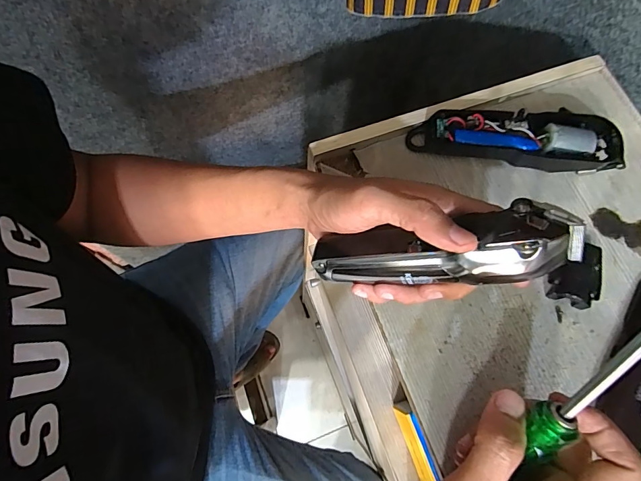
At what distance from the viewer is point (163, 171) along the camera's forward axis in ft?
1.183

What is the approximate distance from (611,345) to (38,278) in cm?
41.4

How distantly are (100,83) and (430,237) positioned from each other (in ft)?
1.548

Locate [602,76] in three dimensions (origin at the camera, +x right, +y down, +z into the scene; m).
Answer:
(0.272, -0.158, 0.389)

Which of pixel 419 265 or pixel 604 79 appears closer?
pixel 419 265

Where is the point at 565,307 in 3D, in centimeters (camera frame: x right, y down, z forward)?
(19.4, 5.3, 32.6)

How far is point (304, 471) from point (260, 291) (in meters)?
0.284

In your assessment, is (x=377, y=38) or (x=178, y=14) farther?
(x=377, y=38)

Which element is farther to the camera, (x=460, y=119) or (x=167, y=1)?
(x=167, y=1)

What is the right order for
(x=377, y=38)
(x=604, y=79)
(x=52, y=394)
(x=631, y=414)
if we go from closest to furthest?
(x=52, y=394), (x=631, y=414), (x=604, y=79), (x=377, y=38)

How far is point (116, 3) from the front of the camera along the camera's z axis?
0.408 metres

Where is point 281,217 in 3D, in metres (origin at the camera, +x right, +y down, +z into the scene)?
(-0.033, -0.019, 0.329)

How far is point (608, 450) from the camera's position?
21.9 cm

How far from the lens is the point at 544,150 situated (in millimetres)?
335

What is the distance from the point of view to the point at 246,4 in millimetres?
470

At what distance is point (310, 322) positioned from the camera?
3.911 feet

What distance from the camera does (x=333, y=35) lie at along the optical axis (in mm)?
581

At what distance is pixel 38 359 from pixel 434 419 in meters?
0.264

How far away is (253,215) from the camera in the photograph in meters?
0.337

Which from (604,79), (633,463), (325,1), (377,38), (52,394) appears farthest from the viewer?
(377,38)

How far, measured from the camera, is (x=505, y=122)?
1.127ft

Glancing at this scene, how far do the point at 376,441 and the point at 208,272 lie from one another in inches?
17.08

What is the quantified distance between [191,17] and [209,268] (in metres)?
0.346
